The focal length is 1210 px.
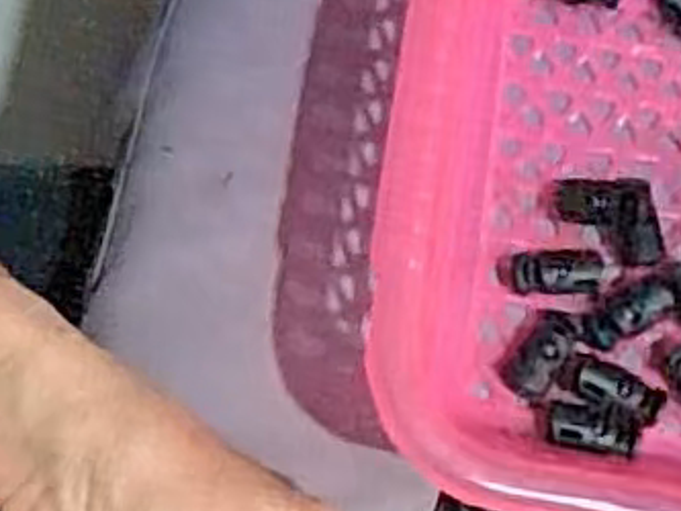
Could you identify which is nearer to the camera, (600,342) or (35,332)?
(35,332)

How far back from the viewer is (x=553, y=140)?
1.294ft

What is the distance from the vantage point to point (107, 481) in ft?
0.939

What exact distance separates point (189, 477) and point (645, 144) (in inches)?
7.64

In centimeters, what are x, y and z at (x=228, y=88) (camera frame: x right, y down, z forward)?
(-3.6, -5.4, 38.9)

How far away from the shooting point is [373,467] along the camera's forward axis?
14.15 inches

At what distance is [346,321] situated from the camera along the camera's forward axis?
0.368 metres

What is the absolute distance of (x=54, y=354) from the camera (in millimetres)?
295

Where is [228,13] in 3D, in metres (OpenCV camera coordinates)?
(-0.038, -0.081, 0.400)

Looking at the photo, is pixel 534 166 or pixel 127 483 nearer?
pixel 127 483

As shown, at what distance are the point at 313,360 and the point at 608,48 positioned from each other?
0.145 metres

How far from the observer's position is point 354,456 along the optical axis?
1.182 feet

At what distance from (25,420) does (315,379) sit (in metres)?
0.099

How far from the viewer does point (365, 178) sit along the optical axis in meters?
0.384

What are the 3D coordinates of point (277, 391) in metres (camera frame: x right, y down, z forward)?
(-0.019, 0.040, 0.362)

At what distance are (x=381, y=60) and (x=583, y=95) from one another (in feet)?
0.221

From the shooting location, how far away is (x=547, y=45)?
0.403m

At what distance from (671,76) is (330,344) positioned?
0.480 feet

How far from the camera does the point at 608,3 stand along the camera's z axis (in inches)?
15.88

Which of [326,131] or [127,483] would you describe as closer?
[127,483]

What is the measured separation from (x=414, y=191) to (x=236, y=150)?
6.2 cm
